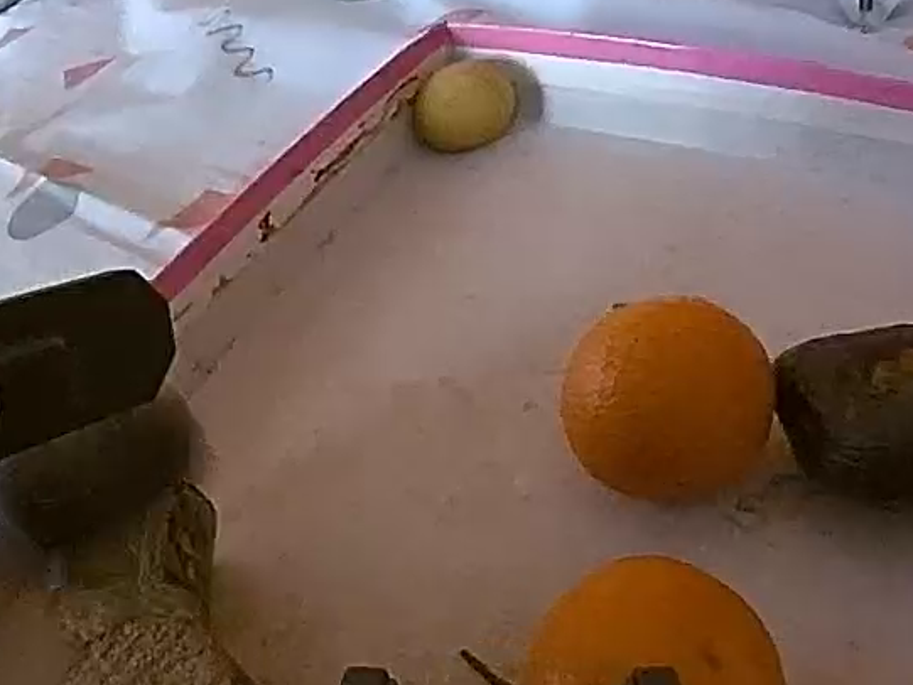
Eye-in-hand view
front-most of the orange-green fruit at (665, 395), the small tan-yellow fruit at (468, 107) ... orange-green fruit
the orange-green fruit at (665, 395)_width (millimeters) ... 38
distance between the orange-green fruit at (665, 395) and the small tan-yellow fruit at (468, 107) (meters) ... 0.140
